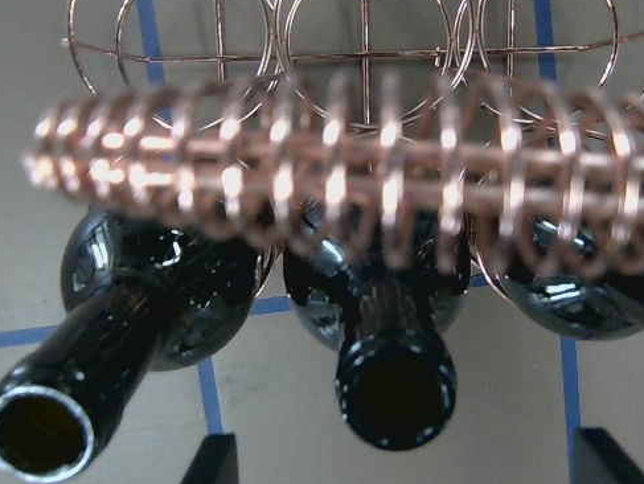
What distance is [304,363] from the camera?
0.406 metres

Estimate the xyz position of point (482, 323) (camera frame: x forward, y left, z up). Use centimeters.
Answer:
(39.6, -10.4, -5.3)

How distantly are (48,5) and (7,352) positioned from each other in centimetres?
22.0

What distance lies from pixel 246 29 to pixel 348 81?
2.67 inches

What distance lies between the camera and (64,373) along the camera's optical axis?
0.142 metres

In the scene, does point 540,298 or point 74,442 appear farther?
point 540,298

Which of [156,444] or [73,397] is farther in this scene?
[156,444]

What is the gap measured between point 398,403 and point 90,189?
0.122m

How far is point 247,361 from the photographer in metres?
0.407

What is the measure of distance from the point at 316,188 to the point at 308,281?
0.239 feet

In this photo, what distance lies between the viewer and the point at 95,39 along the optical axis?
37.3 cm

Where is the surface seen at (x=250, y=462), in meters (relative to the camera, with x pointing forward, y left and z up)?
(0.420, 0.048, -0.147)

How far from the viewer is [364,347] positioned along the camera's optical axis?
141 mm

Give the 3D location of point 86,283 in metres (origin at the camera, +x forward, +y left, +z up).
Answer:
(0.221, 0.082, -0.015)

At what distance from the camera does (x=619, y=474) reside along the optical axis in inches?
4.76

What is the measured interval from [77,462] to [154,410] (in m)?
0.285

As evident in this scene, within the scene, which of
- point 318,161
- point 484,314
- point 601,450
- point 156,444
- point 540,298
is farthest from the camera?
point 156,444

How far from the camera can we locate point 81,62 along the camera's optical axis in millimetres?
375

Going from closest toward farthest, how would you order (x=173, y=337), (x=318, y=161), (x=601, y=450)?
(x=601, y=450) < (x=318, y=161) < (x=173, y=337)

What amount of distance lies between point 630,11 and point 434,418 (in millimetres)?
322

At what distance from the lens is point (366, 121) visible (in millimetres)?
372

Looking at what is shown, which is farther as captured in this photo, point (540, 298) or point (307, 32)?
point (307, 32)

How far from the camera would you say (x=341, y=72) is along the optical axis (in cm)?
36.8
